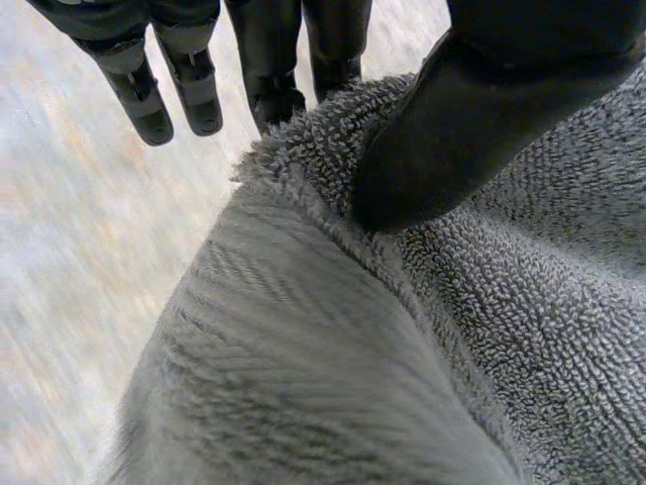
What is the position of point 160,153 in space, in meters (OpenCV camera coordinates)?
(-0.213, -0.121, 0.515)

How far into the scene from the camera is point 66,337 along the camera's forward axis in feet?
1.557

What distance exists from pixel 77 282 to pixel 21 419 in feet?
0.548

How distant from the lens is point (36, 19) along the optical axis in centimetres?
45.7

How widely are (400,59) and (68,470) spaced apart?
73.3cm

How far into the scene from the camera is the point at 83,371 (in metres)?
0.479

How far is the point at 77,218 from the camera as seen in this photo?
1.584 ft

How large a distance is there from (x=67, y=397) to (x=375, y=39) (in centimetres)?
66.0

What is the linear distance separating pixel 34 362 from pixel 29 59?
35.7 centimetres

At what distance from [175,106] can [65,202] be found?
18.0cm

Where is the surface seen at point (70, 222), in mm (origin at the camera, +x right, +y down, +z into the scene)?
(-310, -28, 480)

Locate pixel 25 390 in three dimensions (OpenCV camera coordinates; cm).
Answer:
(-34.9, 16.9, 46.0)

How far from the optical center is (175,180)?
20.48 inches

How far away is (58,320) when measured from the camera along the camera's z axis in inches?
18.61

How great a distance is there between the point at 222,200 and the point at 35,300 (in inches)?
9.90

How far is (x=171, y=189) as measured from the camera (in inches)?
20.39

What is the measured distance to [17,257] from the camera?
0.462 m

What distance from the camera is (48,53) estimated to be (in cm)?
46.5
